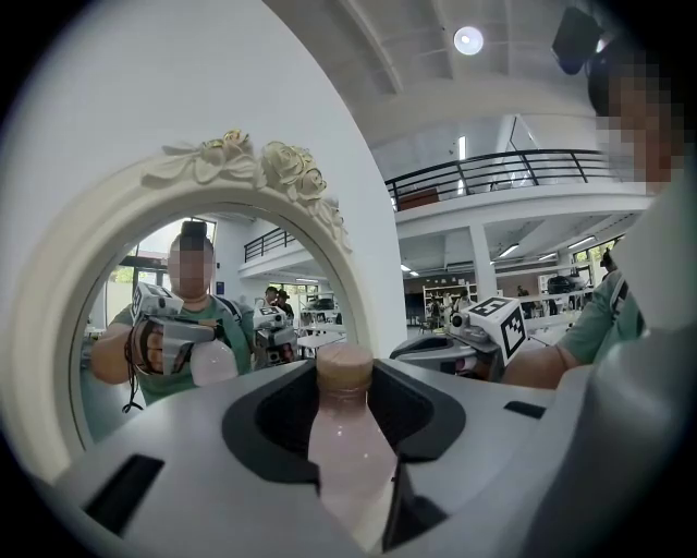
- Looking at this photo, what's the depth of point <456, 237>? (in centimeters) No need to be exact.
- Approx. 285 cm
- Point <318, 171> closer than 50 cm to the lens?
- Yes
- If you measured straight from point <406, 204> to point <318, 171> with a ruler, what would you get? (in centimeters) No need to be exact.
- Approx. 329 cm
